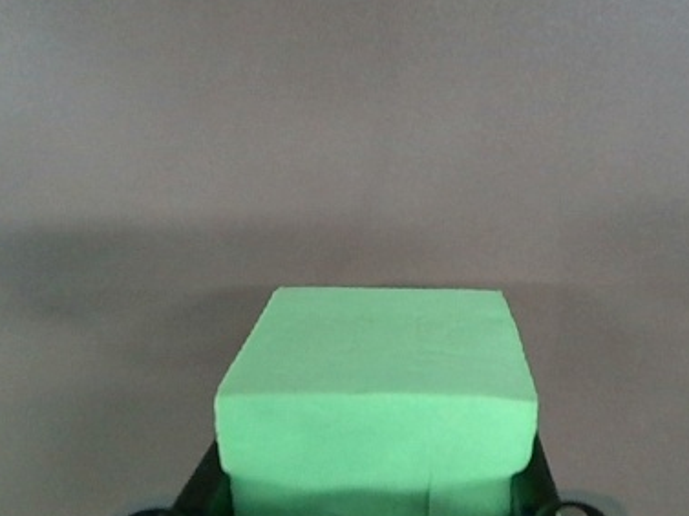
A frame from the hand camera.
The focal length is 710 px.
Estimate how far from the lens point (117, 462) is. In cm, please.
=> Estimated at 25.6 centimetres.
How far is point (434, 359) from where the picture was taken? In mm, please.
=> Maybe 140 millimetres.
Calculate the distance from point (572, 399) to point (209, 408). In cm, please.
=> It's about 11.9 centimetres.
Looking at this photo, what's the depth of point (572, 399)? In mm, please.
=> Close to 225 millimetres.
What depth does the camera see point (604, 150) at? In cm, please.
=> 20.2 centimetres, roughly.
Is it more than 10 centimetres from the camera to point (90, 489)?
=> Yes.
